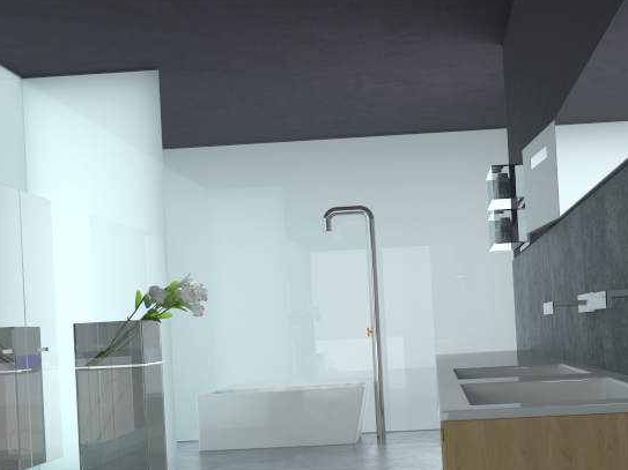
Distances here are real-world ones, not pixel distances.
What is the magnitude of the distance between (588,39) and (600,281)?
1079 millimetres

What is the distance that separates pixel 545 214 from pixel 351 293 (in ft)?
23.9

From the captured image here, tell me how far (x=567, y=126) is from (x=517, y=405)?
2.63 metres

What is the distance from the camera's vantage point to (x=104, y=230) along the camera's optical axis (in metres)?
9.49

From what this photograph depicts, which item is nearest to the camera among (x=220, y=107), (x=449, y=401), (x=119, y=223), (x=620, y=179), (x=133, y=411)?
(x=449, y=401)

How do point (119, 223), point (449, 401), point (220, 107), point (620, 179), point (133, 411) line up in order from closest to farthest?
point (449, 401), point (620, 179), point (133, 411), point (119, 223), point (220, 107)

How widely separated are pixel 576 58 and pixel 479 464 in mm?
2796

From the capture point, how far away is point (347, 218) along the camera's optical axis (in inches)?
516

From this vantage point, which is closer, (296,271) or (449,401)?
(449,401)

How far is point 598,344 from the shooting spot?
4467mm

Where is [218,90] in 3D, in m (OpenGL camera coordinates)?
(-0.95, 1.44, -10.50)

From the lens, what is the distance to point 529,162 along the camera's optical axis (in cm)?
625

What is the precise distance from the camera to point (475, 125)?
1279cm

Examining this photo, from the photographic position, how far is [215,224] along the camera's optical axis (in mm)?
13308

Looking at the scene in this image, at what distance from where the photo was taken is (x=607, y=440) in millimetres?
2617

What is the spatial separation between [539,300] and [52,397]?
4277mm

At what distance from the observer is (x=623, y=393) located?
3429mm

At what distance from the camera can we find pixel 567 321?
5486 millimetres

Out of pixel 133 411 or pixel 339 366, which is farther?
pixel 339 366

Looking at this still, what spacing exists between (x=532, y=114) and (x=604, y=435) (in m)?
4.61

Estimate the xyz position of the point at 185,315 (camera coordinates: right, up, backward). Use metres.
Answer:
(-1.64, -1.04, -13.25)

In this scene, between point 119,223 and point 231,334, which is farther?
point 231,334

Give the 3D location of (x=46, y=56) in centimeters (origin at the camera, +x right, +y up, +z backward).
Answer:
(-226, 151, -905)
